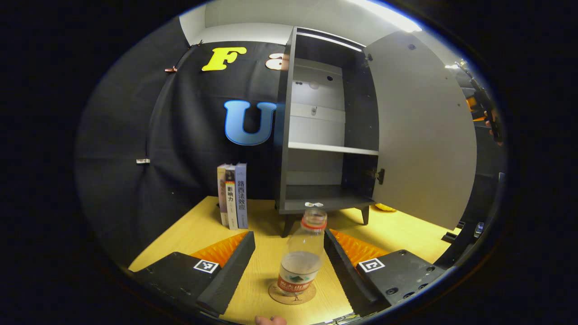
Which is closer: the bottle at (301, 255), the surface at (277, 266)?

the bottle at (301, 255)

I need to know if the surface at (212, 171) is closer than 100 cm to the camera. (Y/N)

Y

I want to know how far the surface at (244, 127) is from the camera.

75.7 cm

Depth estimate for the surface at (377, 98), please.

42.7 cm

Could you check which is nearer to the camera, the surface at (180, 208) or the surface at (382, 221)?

the surface at (382, 221)

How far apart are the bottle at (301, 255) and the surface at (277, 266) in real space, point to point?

22.4 cm

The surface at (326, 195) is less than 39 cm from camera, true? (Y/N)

N

